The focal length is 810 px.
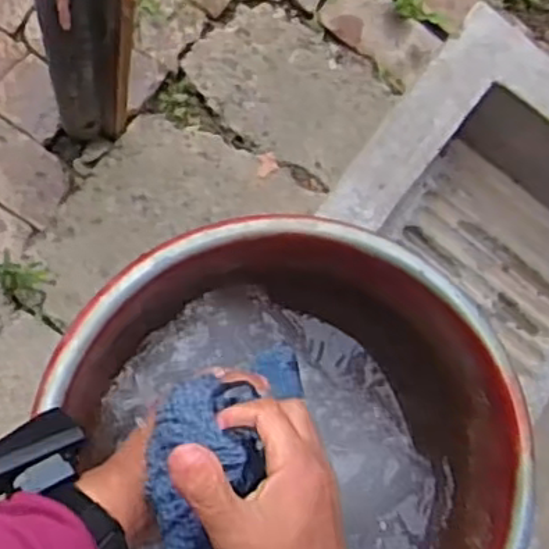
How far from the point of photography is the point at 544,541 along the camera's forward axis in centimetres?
93.1

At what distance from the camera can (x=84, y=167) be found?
131.7cm

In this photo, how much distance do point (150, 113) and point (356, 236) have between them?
2.686 feet

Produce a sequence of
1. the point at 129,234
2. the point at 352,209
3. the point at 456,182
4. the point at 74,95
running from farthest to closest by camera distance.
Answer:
the point at 129,234
the point at 74,95
the point at 456,182
the point at 352,209

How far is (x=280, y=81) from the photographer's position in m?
1.414

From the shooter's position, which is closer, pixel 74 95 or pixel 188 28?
pixel 74 95

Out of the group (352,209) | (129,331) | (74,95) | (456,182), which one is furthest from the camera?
(74,95)

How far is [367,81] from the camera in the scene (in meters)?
1.426

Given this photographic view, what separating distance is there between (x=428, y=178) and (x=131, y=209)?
616 millimetres

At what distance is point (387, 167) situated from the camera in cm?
74.4

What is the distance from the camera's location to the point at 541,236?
0.872m

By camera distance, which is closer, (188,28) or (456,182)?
(456,182)

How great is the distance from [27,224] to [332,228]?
0.803 meters

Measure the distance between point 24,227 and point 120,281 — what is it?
30.17 inches

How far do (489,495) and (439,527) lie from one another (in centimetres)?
5.9

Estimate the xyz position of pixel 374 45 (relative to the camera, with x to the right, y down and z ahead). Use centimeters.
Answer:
(16.9, -39.0, 144.9)

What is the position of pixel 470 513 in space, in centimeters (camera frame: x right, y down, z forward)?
(15.3, 18.7, 63.7)

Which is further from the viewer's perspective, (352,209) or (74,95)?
(74,95)

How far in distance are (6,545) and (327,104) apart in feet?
3.747

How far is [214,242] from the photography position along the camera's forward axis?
0.590m

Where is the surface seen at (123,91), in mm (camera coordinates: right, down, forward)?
(-214, -258, 1158)

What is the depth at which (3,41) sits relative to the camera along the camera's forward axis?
51.44 inches

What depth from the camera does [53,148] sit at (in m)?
1.319
